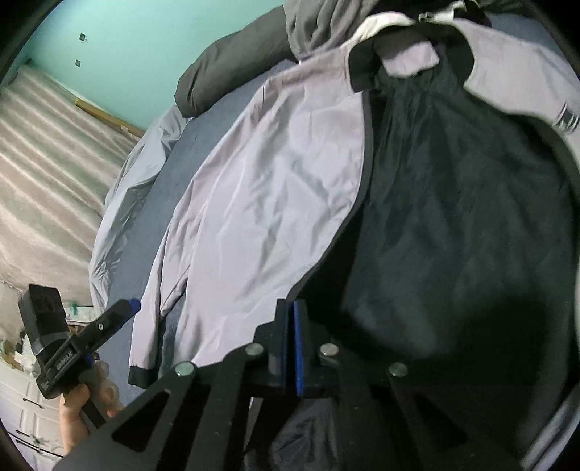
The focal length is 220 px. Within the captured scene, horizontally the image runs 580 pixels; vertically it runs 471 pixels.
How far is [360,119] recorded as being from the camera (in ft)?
0.614

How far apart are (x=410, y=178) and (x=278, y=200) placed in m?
0.126

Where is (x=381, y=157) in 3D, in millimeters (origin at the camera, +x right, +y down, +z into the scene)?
(82, -77, 170)

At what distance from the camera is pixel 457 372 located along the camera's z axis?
3.15 inches

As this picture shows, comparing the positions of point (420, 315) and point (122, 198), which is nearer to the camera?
point (420, 315)

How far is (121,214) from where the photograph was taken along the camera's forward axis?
76.3 cm

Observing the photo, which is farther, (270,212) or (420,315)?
(270,212)

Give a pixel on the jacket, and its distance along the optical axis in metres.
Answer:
(272,180), 0.235 metres

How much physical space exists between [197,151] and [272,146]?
45.4cm

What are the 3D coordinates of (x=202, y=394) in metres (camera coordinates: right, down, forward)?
(-0.029, 0.051, 0.059)

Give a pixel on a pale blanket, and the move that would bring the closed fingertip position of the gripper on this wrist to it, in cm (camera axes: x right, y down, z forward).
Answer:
(133, 174), offset (-79.2, -40.1, 77.5)

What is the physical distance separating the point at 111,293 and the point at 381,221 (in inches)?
37.56

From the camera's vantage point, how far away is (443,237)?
0.119m

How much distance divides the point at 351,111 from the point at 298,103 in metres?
0.108

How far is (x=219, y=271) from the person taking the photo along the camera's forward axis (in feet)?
0.753

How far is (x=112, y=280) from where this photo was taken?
2.374 feet

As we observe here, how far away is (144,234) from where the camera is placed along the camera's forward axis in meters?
0.597

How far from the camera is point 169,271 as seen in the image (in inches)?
12.61

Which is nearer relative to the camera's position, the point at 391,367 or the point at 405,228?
the point at 391,367
